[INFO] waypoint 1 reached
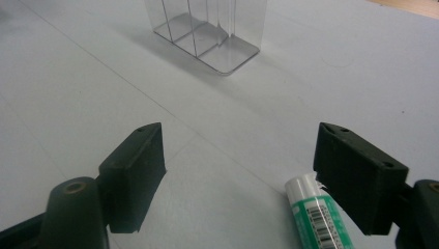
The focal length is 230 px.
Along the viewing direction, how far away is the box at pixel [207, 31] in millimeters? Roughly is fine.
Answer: 212 mm
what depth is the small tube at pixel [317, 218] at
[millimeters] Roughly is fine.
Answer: 122 mm
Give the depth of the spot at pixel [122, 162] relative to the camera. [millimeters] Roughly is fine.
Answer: 68 mm
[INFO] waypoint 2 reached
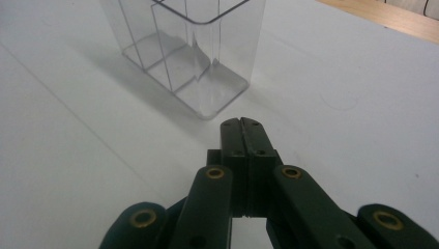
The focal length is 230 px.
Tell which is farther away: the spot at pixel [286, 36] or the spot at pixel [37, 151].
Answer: the spot at pixel [286, 36]
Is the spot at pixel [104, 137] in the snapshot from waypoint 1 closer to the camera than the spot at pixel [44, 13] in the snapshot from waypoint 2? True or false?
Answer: true
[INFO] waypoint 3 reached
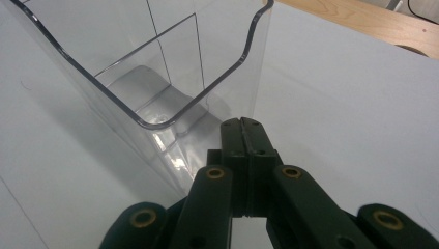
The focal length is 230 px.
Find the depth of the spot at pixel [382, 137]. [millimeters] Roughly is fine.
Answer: 161 mm
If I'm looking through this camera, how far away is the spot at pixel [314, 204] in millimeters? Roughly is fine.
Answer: 58 mm
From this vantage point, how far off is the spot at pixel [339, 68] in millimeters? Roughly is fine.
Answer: 199 mm
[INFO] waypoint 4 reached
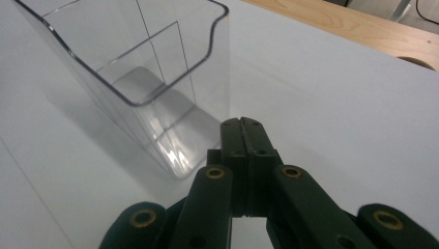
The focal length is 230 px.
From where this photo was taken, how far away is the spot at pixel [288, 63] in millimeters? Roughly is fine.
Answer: 226 mm
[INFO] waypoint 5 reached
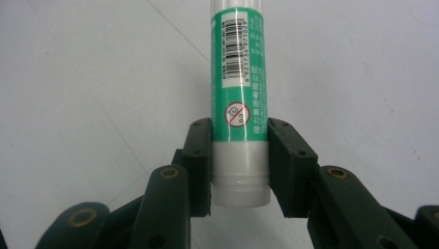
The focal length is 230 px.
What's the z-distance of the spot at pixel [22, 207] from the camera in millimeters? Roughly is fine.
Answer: 167 mm
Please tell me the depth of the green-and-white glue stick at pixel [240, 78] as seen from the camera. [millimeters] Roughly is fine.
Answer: 90 mm
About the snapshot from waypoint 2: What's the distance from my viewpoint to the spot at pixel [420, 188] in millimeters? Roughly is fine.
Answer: 158 mm
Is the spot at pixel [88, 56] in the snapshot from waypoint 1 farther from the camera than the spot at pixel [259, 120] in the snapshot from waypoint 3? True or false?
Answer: true
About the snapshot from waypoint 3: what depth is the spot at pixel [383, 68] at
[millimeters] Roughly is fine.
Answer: 198 mm
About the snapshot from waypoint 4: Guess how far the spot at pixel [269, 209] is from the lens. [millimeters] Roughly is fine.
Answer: 78 mm
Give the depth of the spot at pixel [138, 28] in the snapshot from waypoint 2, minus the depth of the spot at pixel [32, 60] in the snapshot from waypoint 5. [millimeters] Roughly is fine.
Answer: -33 mm
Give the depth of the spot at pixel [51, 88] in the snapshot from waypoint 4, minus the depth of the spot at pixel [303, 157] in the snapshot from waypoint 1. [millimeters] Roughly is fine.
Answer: 53 mm
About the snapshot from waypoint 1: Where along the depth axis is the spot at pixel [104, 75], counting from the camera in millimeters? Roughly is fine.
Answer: 237 mm
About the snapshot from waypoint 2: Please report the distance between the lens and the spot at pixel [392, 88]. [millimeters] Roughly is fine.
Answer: 209 mm
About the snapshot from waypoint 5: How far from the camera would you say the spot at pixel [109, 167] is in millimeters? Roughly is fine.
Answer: 170 mm
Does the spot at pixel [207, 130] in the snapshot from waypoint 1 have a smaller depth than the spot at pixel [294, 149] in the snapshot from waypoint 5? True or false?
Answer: false
